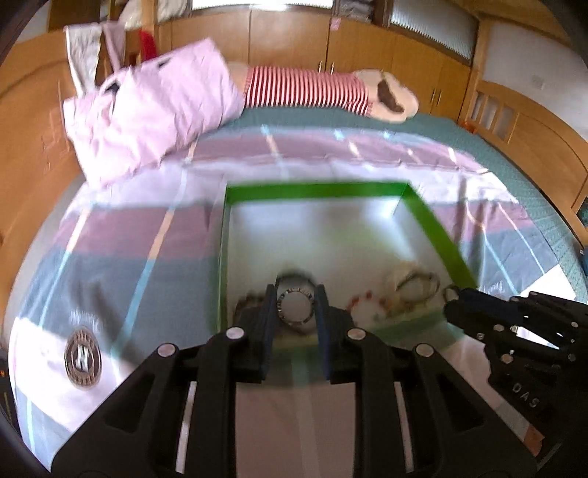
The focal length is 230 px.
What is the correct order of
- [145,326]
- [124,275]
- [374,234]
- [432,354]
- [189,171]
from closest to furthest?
[432,354] → [145,326] → [124,275] → [374,234] → [189,171]

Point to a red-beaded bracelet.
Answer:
[364, 305]

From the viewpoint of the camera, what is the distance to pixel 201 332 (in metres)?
0.216

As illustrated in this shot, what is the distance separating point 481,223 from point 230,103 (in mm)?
745

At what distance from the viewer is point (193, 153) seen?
48.9 centimetres

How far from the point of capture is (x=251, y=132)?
0.582 m

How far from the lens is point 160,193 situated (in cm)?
37.8

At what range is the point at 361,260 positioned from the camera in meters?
0.300

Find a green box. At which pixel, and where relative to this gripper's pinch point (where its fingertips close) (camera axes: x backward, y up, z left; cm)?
(316,189), offset (-17.8, 9.6, -3.1)

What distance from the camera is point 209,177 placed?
41.3 cm

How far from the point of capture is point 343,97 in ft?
2.648

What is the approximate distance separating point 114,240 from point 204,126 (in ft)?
1.282

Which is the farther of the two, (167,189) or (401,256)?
(167,189)

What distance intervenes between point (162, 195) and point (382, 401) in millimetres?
446

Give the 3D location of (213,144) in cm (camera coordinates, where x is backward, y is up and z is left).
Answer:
(-52.6, 23.1, 20.7)

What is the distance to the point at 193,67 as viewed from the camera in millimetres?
482

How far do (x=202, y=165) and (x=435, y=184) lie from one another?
54.9 centimetres

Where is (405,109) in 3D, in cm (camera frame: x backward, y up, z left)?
(-79.5, 54.4, -48.8)

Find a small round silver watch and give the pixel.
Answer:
(296, 311)

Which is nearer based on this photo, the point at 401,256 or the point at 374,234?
the point at 401,256
